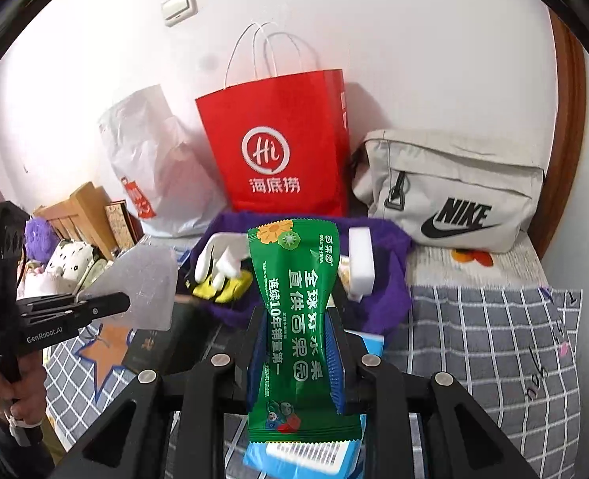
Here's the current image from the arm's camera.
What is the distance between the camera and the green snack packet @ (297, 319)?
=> Roughly 11.3 cm
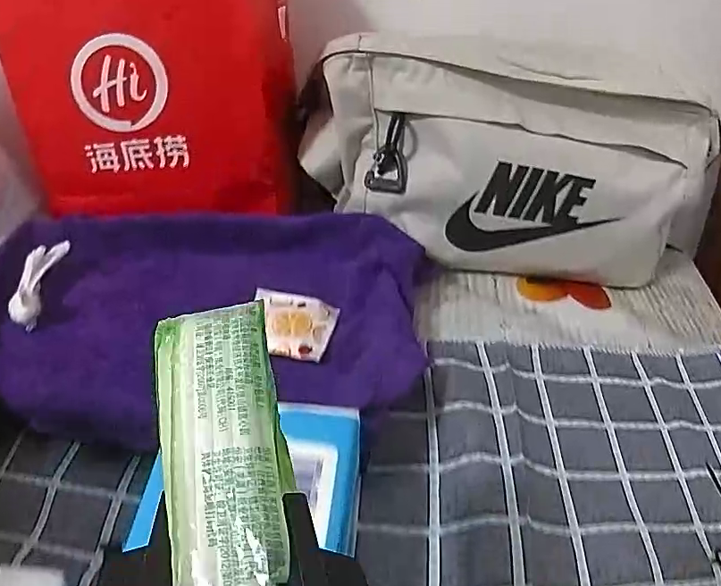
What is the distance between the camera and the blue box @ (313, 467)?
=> Roughly 22.2 cm
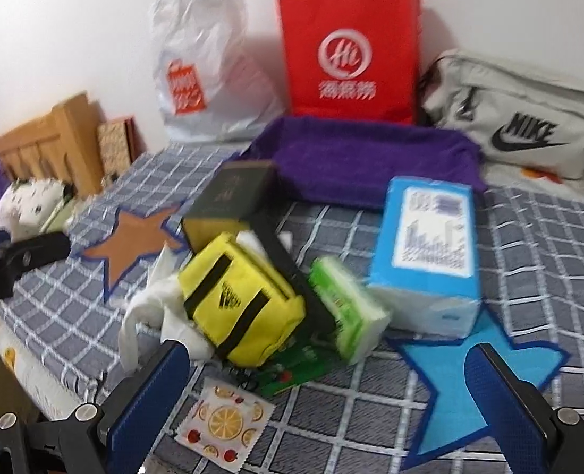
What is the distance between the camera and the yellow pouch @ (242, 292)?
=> Roughly 24.6 cm
